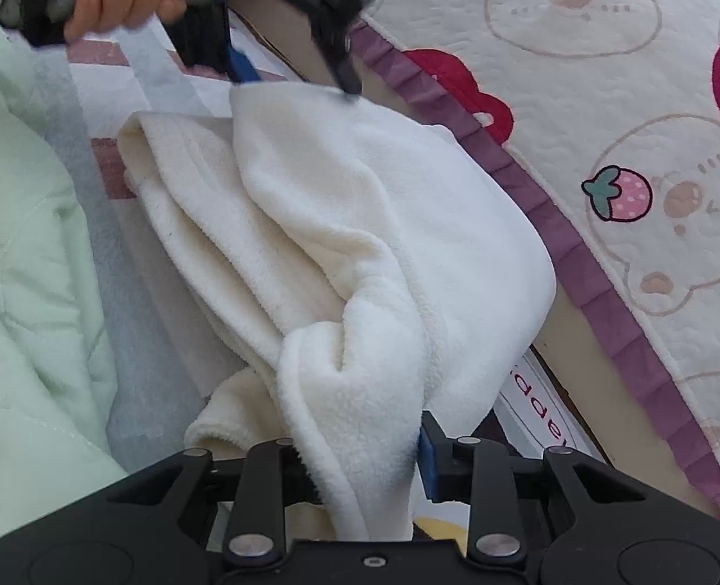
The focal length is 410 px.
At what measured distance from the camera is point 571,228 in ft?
1.32

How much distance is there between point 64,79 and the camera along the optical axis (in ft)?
0.80

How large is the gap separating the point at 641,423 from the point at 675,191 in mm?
255

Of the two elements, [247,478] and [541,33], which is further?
[541,33]

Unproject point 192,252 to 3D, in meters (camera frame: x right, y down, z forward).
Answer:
(-0.065, -0.016, 0.154)

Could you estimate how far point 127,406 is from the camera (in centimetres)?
14.9

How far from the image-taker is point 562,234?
0.41 m

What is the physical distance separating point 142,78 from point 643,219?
1.649 ft

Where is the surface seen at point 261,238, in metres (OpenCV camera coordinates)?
(-0.035, -0.020, 0.149)

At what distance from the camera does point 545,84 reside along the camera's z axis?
394 mm

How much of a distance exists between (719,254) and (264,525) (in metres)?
0.47

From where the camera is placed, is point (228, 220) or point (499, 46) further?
point (499, 46)

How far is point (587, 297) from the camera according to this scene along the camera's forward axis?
400 millimetres

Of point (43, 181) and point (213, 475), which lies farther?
point (43, 181)

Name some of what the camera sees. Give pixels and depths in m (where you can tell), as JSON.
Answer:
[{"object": "purple frill", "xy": [559, 232], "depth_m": 0.411}, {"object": "cream fleece garment", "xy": [358, 232]}]

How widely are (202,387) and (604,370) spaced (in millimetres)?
404

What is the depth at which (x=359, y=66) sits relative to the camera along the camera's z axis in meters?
0.53

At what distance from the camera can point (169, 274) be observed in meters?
0.21
